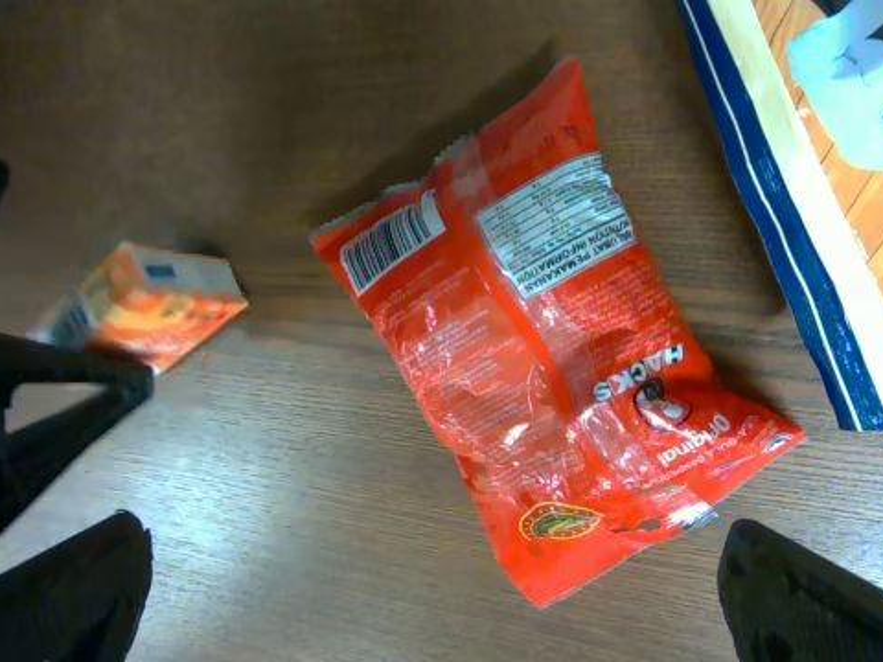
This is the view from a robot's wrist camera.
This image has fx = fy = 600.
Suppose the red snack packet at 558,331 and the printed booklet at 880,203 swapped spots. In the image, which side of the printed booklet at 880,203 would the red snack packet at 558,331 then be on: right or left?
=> right
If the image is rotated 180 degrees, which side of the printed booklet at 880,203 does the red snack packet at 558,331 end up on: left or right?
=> right
